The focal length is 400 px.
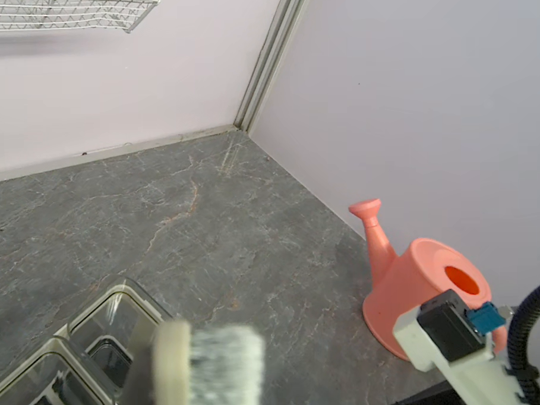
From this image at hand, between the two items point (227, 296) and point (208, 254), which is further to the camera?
point (208, 254)

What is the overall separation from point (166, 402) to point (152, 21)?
0.603 m

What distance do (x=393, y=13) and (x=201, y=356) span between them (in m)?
0.731

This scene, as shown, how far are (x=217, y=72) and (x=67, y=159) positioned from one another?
33.3cm

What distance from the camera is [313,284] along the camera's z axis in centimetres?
63.0

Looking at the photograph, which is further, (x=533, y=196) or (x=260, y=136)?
(x=260, y=136)

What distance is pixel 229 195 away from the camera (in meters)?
0.693

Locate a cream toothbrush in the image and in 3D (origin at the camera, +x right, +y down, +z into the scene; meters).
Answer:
(221, 379), at (-0.010, 0.030, 0.078)

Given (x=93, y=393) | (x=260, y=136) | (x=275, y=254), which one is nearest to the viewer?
(x=93, y=393)

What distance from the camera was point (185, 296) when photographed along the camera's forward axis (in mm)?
514

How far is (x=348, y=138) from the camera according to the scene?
798 millimetres

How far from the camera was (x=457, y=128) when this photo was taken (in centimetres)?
70.1

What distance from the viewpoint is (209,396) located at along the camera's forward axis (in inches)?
3.14

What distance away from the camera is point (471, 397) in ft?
0.987

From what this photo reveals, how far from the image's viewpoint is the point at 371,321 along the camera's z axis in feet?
2.018

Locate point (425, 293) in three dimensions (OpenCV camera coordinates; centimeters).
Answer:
(16.8, 9.4, 55.3)

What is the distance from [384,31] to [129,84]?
434mm

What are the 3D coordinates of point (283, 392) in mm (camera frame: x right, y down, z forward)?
(6, 191, 489)
